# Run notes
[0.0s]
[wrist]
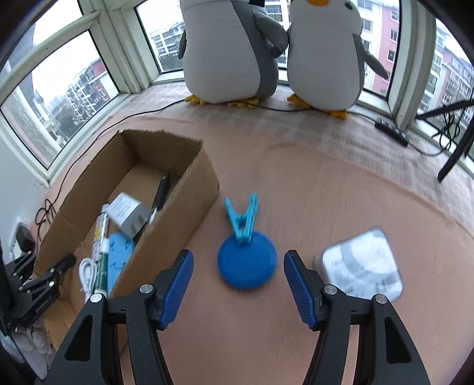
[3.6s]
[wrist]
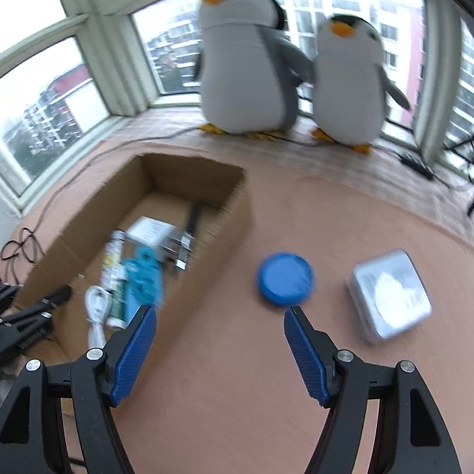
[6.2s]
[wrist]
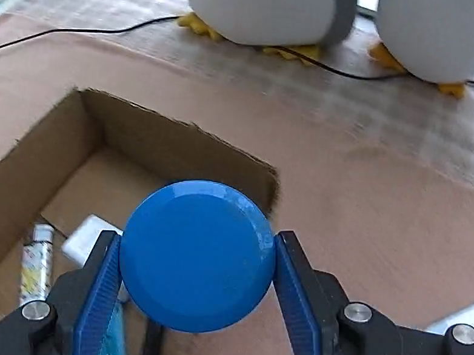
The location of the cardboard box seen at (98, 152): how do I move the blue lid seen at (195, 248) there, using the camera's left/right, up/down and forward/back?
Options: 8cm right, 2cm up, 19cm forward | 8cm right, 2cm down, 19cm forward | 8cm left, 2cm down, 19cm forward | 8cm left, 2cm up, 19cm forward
8cm left, 2cm up, 19cm forward

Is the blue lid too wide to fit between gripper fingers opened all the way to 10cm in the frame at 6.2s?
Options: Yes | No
No

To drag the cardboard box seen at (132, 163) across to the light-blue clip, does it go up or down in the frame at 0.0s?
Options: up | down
down

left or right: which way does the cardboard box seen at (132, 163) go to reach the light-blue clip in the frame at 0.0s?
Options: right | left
right

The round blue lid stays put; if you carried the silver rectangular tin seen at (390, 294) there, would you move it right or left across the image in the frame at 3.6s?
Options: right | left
left

